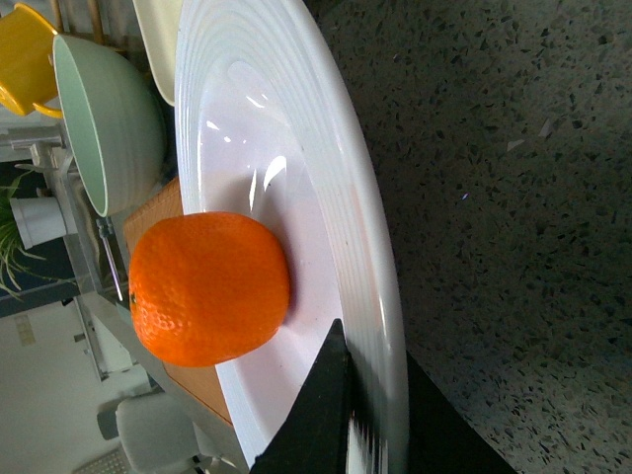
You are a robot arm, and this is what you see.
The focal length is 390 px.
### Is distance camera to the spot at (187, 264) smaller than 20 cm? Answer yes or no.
Yes

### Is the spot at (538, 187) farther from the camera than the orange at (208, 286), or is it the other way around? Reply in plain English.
The orange at (208, 286) is further away.

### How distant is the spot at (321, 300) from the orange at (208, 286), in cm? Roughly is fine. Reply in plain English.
It comes to 4 cm.

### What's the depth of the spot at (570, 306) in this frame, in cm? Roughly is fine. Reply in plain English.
It's about 10 cm away.

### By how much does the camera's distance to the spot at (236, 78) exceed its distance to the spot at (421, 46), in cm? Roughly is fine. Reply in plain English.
About 3 cm further away.

